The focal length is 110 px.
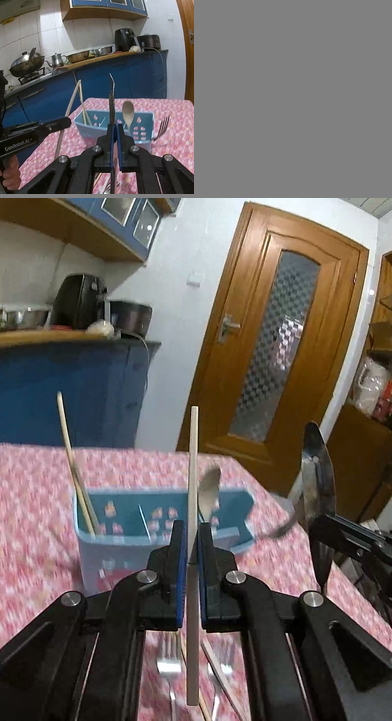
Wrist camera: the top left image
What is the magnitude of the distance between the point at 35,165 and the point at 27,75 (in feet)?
2.319

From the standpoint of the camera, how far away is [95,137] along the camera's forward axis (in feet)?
0.838

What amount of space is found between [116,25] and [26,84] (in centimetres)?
136.3

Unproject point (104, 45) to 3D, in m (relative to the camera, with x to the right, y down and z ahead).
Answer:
(0.072, -0.648, 1.290)

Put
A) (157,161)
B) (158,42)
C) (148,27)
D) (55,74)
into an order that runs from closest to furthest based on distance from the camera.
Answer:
(157,161)
(55,74)
(158,42)
(148,27)

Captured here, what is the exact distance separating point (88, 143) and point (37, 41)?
109.7cm

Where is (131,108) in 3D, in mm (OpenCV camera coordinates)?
(78, 25, 240)

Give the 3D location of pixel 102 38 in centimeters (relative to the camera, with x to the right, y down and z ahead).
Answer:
(5.3, -73.6, 125.7)

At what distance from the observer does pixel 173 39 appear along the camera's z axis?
1.015m

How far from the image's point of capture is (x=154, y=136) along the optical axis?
11.30 inches

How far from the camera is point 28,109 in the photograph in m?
0.570

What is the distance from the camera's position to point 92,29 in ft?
3.793

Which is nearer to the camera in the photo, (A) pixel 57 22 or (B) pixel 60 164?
(B) pixel 60 164

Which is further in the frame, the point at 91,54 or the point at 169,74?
the point at 169,74

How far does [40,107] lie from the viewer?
61.0 cm

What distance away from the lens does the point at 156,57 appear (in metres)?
1.083

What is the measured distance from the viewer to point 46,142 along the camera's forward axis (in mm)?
374

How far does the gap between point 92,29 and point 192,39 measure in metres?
1.212

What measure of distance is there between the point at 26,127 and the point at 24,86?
0.492 metres

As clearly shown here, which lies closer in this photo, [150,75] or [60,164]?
[60,164]

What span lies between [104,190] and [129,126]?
6.50 inches

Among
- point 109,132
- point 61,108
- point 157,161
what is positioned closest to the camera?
point 157,161

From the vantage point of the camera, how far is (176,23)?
873mm
